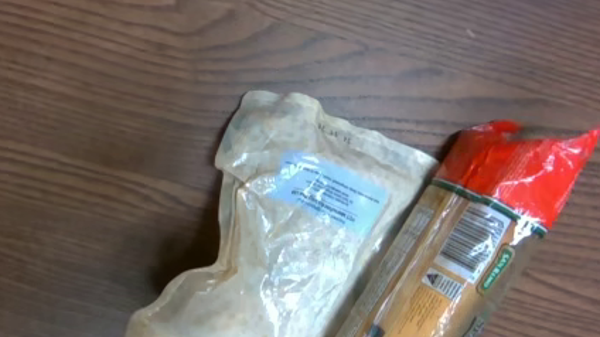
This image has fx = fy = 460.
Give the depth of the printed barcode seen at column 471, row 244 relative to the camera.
27.0 centimetres.
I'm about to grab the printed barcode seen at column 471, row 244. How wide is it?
2.4 centimetres.
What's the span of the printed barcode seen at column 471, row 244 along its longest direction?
4.2 centimetres.
